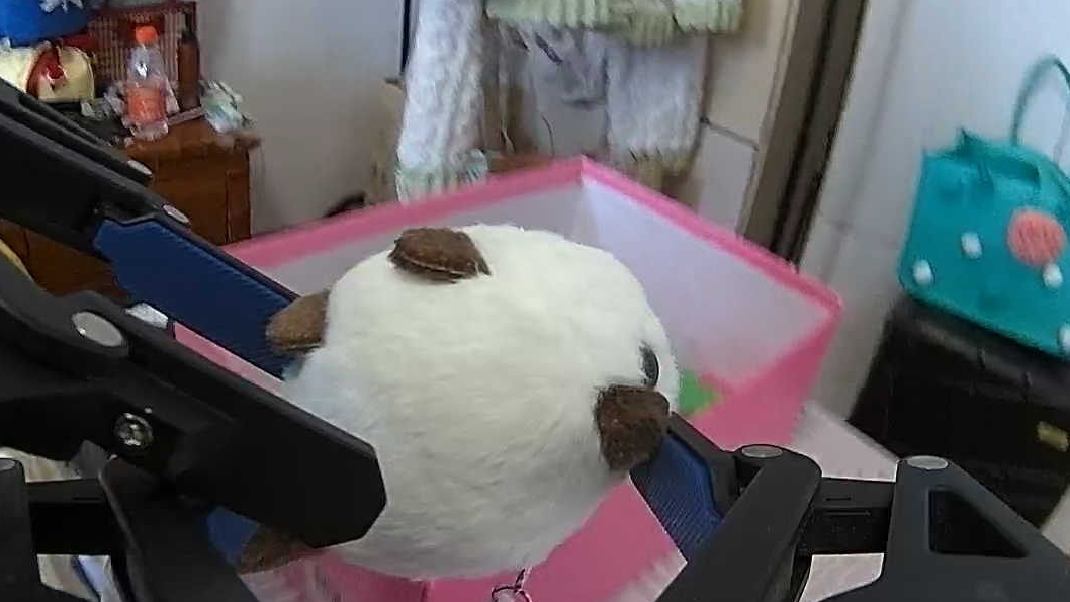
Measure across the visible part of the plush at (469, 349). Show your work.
Physical size ≈ 6.3 cm
Edge pixels: (426, 228), (544, 559)
Size in the image = √((544 - 426)² + (559 - 228)²) = 351 px
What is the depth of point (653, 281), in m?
0.47
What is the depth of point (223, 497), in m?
0.10
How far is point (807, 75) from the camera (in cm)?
126.9
